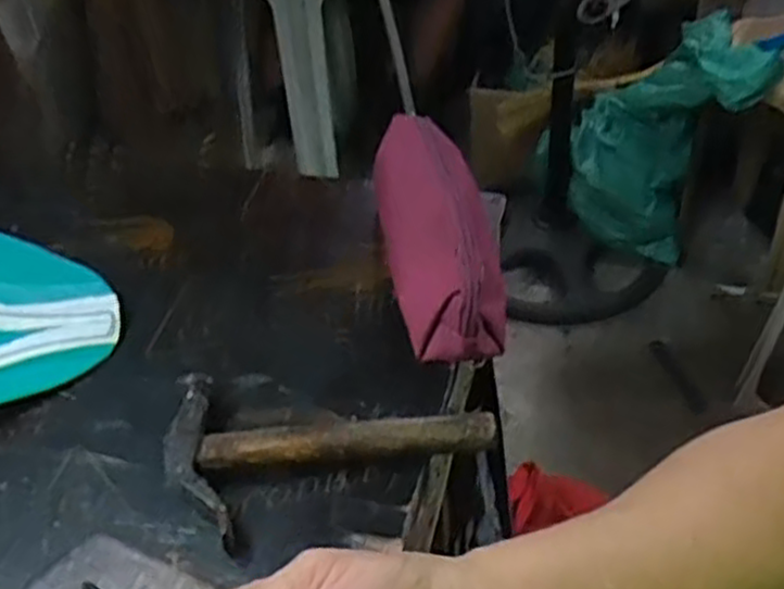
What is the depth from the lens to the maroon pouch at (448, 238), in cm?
58.4
